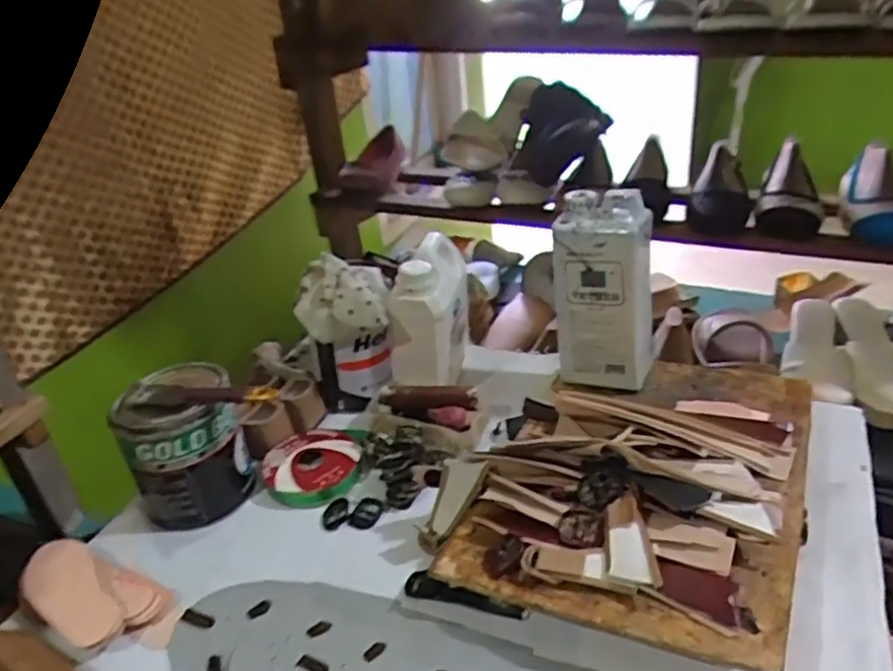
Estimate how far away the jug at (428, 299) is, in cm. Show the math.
Edges: (430, 231), (435, 385)
Real size ≈ 18.0 cm
Size in the image = √((435 − 430)² + (385 − 231)²) = 154 px
Focal length ≈ 700 px
Distance = focal length × real size ÷ size in the image = 700 × 18.0 ÷ 154 = 81.8 cm
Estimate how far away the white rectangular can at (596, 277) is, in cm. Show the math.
Edges: (610, 189), (612, 389)
Real size ≈ 20.7 cm
Size in the image = √((612 − 610)² + (389 − 189)²) = 200 px
Distance = focal length × real size ÷ size in the image = 700 × 20.7 ÷ 200 = 72.5 cm
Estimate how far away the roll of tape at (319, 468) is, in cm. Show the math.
Edges: (261, 468), (360, 468)
Real size ≈ 10.5 cm
Size in the image = 360 − 261 = 99 px
Distance = focal length × real size ÷ size in the image = 700 × 10.5 ÷ 99 = 74.2 cm
